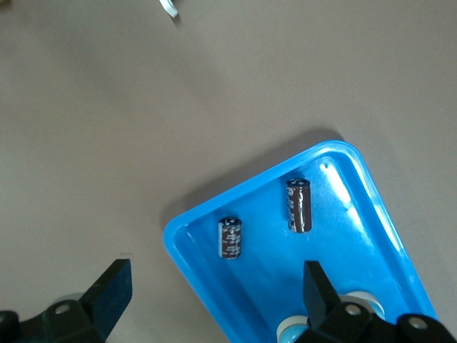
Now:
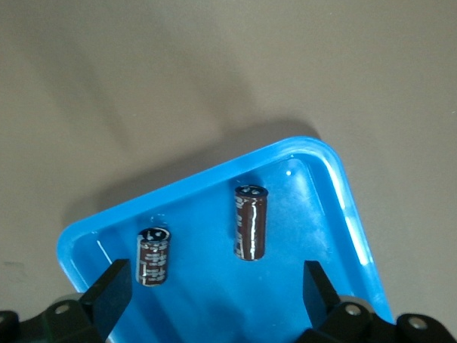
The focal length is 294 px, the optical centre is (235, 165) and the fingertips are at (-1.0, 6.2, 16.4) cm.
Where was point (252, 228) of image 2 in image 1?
[301, 209]
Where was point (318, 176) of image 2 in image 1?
[345, 167]
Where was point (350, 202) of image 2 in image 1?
[372, 185]
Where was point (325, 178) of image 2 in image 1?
[350, 168]
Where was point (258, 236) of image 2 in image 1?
[306, 214]
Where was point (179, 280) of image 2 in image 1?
[249, 254]
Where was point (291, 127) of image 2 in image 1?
[321, 134]
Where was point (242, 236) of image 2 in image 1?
[294, 215]
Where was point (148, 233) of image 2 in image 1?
[225, 220]
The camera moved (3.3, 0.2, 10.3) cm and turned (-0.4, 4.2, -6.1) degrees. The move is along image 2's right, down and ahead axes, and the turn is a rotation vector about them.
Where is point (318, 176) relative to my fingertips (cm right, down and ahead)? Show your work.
Match in image 1: (345, 167)
Lens distortion: small
Without the rotation = (345, 167) rotated by (0.4, -4.2, 6.1) degrees = (320, 175)
Disparity in x = 320 − 318 = 2 px, too small to triangulate
Depth ≈ 25.1 cm
Right of the camera = (x − centre x) × depth ÷ focal length = (318 − 235) × 25.1 ÷ 294 = 7.1 cm
Down from the camera = (y − centre y) × depth ÷ focal length = (176 − 165) × 25.1 ÷ 294 = 0.9 cm
From the fingertips = (right, down, depth) − fingertips = (7.1, 0.9, 25.1) − (-1.0, 6.2, 16.4) = (8.1, -5.3, 8.7) cm
Between the fingers? no
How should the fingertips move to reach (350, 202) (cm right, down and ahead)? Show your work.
Match in image 1: (372, 185)
Lens distortion: small
Without the rotation = (372, 185) rotated by (0.4, -4.2, 6.1) degrees = (344, 195)
Disparity in y = 195 − 202 = -7 px, too small to triangulate
Depth ≈ 23.9 cm
Right of the camera = (x − centre x) × depth ÷ focal length = (350 − 235) × 23.9 ÷ 294 = 9.3 cm
Down from the camera = (y − centre y) × depth ÷ focal length = (202 − 165) × 23.9 ÷ 294 = 3.0 cm
From the fingertips = (right, down, depth) − fingertips = (9.3, 3.0, 23.9) − (-1.0, 6.2, 16.4) = (10.3, -3.2, 7.5) cm
Between the fingers? no
